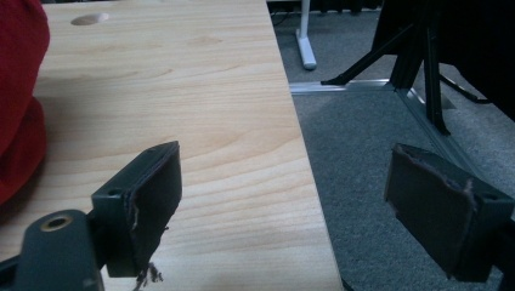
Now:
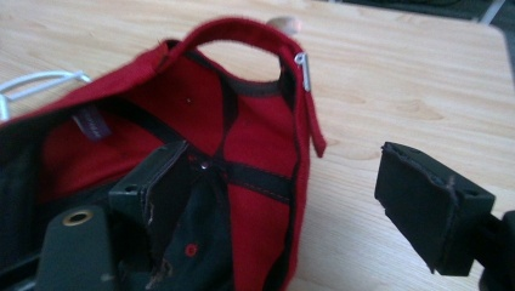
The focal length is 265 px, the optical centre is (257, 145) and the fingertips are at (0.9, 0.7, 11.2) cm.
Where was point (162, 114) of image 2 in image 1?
out of view
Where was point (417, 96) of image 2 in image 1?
[204, 34]
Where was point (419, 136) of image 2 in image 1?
[203, 53]
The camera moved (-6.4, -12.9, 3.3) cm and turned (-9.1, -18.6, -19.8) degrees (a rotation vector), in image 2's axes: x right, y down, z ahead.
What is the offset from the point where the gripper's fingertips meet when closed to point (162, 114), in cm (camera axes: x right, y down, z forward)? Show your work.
Same point in image 1: out of view, so can't triangulate
Depth ≈ 20.7 cm
Right of the camera = (x − centre x) × depth / focal length = (162 − 257) × 20.7 / 265 = -7.4 cm
Down from the camera = (y − centre y) × depth / focal length = (114 − 145) × 20.7 / 265 = -2.4 cm
From the fingertips = (right, down, depth) − fingertips = (-7.4, -2.4, 20.7) − (0.9, 0.7, 11.2) = (-8.3, -3.1, 9.5) cm
Would closing now pinch that exact spot? no
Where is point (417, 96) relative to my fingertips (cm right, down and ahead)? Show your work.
Same point in image 1: (204, 34)
Lens distortion: small
With the camera's turn undone = (204, 34) rotated by (9.1, 18.6, 19.8) degrees = (341, -18)
Shift in y = -18 − 96 = -114 px
Pixels from centre = -18 − 145 = -163 px
Depth = (focal length × move down − pixels from centre × move ahead) / shift = (265 × (-12.9) − (-163) × 3.3) / (-114) = (-3418.5 − (-537.9)) / (-114) = -2880.6 / (-114) = 25.3 cm
Right of the camera = (x − centre x) × depth / focal length = (417 − 257) × 25.3 / 265 = 15.3 cm
Down from the camera = (y − centre y) × depth / focal length = (96 − 145) × 25.3 / 265 = -4.7 cm
From the fingertips = (right, down, depth) − fingertips = (15.3, -4.7, 25.3) − (0.9, 0.7, 11.2) = (14.4, -5.4, 14.1) cm
Would closing now pinch that exact spot? no
